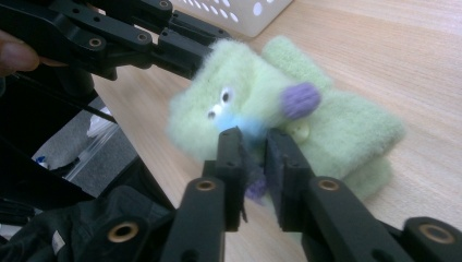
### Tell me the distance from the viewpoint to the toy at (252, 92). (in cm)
10.0

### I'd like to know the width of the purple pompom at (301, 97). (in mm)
14

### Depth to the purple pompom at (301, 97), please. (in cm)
8.6

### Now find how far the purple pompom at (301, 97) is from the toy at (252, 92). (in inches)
0.9

